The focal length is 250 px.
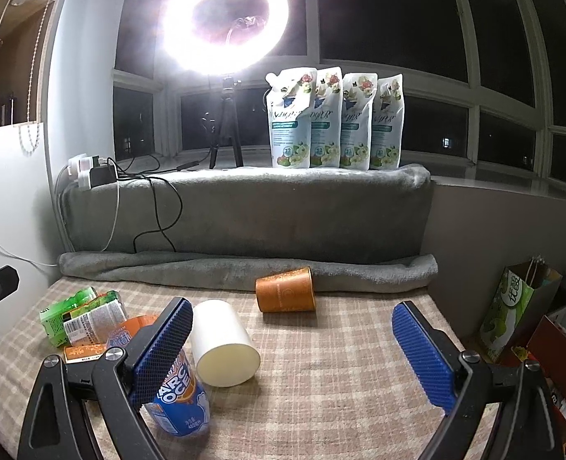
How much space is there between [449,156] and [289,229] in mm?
1152

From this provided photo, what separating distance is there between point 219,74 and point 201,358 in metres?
0.511

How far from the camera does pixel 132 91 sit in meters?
0.824

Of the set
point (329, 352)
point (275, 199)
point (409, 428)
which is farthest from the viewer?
point (275, 199)

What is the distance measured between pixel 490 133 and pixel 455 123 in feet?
0.826

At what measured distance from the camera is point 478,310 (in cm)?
49.6

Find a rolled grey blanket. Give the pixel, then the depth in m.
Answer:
[247, 269], 0.432 m

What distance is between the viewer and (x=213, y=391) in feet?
0.801

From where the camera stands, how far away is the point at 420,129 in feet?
3.520

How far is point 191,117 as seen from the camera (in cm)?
113.1

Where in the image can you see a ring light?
(224, 19)

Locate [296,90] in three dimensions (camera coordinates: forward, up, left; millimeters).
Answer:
(469, 288, -27)

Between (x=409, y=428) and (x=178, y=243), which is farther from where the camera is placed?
(x=178, y=243)

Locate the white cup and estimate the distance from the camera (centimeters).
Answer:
(222, 348), 23.1 centimeters

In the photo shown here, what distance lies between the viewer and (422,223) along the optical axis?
0.426 m

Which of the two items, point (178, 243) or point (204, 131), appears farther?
point (204, 131)

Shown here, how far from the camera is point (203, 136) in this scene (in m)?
1.173

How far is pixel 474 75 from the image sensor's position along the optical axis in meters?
0.883

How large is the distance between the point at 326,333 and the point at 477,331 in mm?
551

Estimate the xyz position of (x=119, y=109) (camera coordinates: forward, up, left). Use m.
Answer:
(0.764, 0.471, 0.646)
